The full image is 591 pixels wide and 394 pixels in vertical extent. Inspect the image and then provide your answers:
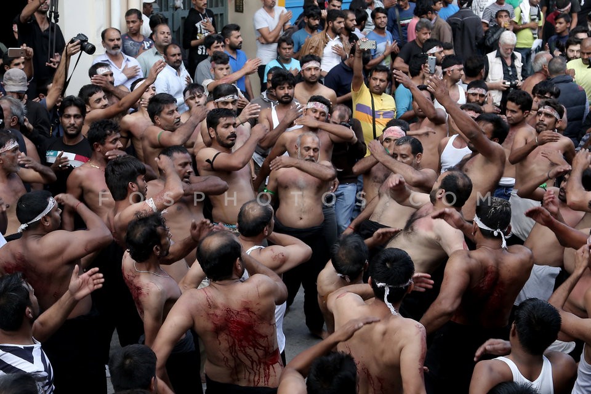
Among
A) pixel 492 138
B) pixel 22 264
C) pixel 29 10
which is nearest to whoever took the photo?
pixel 22 264

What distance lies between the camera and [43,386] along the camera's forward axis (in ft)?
11.5

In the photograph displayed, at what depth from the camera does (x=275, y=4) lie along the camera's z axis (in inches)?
452

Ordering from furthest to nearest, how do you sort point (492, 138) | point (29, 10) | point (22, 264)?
point (29, 10) > point (492, 138) > point (22, 264)

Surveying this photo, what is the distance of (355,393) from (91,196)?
378 centimetres

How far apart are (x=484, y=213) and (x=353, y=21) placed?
20.9 ft

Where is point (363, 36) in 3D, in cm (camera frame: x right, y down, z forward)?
(103, -244, 1093)

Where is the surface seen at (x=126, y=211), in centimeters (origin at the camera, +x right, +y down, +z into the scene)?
(-119, 10, 507)

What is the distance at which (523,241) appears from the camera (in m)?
6.79

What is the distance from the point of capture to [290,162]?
21.6 feet

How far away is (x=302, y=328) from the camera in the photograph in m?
6.75

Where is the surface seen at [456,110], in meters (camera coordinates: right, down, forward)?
(1.38, -0.74, 6.15)

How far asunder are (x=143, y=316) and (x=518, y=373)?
86.4 inches

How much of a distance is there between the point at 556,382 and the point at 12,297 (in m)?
2.80

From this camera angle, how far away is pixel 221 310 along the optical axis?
3.86 metres

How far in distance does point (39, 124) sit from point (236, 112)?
6.75 feet

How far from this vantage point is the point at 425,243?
5.24 metres

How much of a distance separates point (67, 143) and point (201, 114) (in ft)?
4.44

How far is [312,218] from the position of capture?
22.1 ft

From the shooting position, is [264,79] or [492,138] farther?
[264,79]

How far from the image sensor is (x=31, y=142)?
6.70 meters

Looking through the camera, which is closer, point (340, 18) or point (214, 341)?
point (214, 341)
